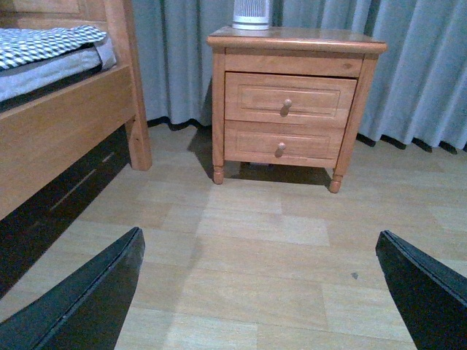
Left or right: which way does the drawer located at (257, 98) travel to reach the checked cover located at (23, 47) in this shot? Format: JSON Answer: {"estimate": "left"}
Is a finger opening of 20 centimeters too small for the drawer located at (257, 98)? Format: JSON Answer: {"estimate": false}
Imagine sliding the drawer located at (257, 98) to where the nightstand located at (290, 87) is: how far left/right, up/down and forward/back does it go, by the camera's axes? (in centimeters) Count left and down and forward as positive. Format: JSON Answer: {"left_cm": -9.5, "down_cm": -2.5, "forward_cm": -2.6}
